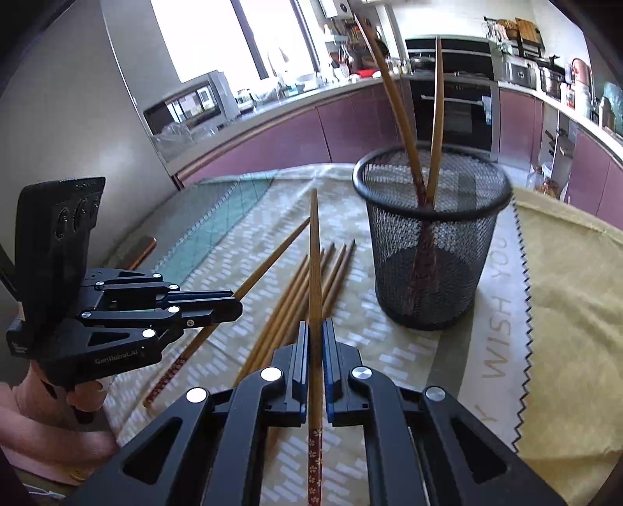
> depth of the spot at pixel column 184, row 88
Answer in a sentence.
The camera's distance to the spot at pixel column 184, row 88 comes out to 58.7cm.
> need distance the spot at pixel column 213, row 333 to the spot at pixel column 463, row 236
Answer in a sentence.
Measured point to point, the spot at pixel column 213, row 333 and the spot at pixel column 463, row 236 are 20.1cm apart.
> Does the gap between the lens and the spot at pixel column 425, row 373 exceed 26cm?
No.
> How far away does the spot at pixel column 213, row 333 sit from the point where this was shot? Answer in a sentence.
The depth of the spot at pixel column 213, row 333 is 19.6cm.
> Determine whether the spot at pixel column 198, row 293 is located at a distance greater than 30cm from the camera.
No.
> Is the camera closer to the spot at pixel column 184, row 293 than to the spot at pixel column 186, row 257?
Yes.
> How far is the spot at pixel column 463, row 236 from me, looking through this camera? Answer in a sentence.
The camera is separated from the spot at pixel column 463, row 236 by 9.1cm.
